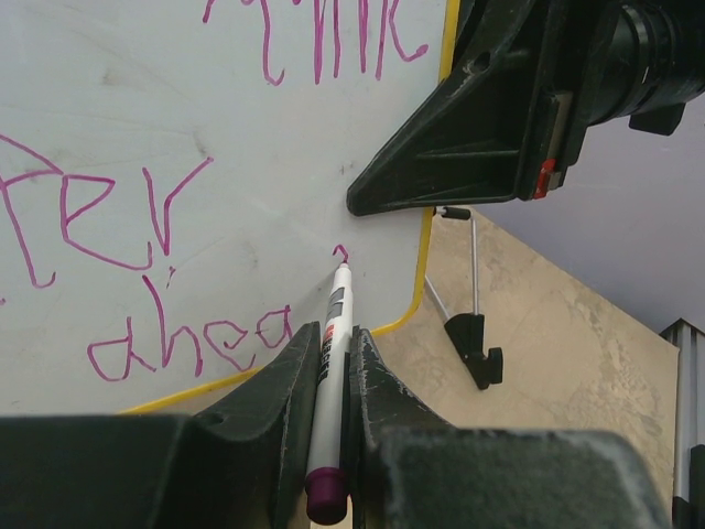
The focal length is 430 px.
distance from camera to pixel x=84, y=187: 14.5 cm
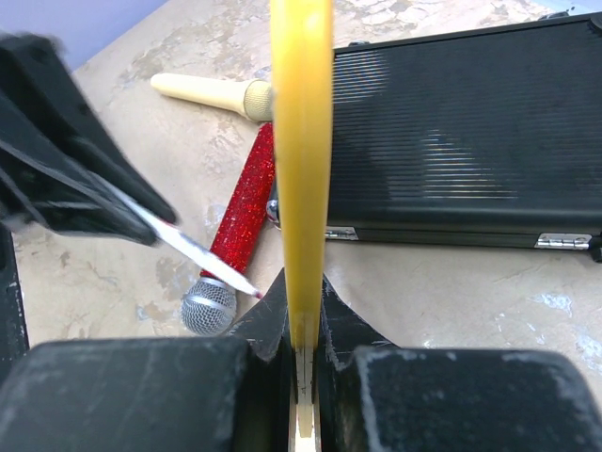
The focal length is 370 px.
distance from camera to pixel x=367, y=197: 29.8 cm
